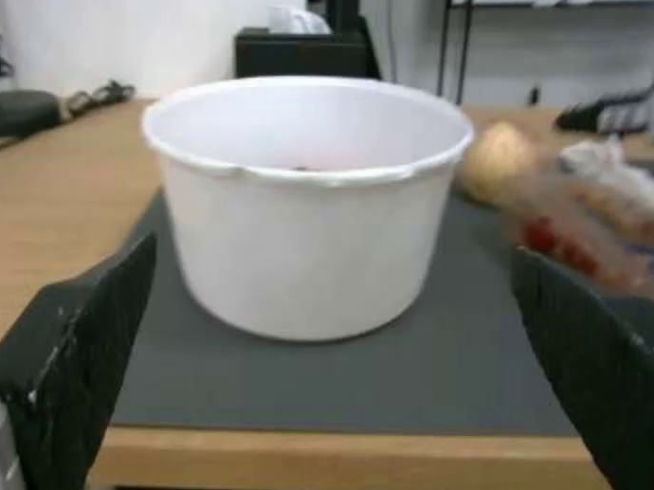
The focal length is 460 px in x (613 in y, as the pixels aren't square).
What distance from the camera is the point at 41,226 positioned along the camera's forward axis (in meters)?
0.401

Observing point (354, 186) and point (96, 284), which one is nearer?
point (96, 284)

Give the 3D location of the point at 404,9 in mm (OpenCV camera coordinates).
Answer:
(466, -1075, 2885)

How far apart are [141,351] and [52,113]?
0.488 metres

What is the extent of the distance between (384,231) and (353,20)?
741 millimetres

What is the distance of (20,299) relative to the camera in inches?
12.28

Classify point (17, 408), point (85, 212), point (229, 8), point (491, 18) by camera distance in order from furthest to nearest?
point (491, 18)
point (229, 8)
point (85, 212)
point (17, 408)

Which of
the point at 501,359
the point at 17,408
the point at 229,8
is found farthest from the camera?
the point at 229,8

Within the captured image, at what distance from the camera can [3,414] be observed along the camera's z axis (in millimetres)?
69

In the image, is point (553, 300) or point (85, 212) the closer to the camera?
point (553, 300)

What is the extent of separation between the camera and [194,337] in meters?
0.289

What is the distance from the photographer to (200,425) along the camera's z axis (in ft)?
0.782

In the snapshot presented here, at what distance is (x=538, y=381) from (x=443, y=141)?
0.139 meters

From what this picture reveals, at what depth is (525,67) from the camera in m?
3.049

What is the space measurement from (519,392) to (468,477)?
5.1 cm

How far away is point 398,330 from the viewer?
1.000 feet

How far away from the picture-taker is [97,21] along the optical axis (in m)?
0.769

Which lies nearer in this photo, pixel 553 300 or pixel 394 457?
pixel 553 300

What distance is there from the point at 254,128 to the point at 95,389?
13.28 inches

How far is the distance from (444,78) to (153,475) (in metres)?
2.982

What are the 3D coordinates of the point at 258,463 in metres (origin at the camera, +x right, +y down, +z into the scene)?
(-0.036, 0.086, 0.238)

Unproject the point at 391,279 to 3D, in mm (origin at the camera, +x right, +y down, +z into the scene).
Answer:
(39, 16, 284)

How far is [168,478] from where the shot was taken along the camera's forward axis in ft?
0.795
